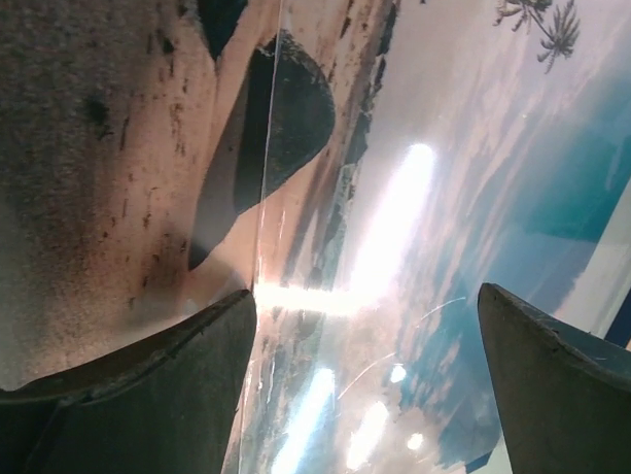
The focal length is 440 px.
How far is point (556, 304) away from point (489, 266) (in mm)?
98

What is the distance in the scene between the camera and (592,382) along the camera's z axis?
0.222ft

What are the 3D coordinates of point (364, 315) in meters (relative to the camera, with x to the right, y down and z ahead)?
(0.022, 0.034, 0.188)

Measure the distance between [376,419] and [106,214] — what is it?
0.177 meters

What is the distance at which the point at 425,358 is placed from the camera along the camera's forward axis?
22.9cm

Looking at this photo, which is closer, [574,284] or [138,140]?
[138,140]

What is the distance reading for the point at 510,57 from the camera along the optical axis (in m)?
0.156

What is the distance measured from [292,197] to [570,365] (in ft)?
0.308

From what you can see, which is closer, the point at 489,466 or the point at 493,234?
the point at 493,234

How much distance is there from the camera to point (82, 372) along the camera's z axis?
0.254ft

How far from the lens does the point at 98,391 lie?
7.2 centimetres

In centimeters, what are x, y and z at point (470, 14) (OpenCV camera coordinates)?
(5.1, -7.3, 14.0)

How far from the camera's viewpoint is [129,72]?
0.107 metres

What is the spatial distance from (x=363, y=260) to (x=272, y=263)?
3.9 cm

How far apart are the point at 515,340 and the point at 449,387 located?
16.9 cm

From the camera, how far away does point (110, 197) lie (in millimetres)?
119

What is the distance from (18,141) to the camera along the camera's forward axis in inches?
4.09

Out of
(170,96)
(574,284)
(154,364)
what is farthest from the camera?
(574,284)

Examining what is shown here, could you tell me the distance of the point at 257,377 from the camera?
0.176 metres

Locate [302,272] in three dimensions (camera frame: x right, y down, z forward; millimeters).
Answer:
(-4, 13, 160)

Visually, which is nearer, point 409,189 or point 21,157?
point 21,157

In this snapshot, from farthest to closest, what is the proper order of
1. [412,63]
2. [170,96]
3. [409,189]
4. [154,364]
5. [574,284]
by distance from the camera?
1. [574,284]
2. [409,189]
3. [412,63]
4. [170,96]
5. [154,364]

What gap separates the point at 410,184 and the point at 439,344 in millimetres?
105
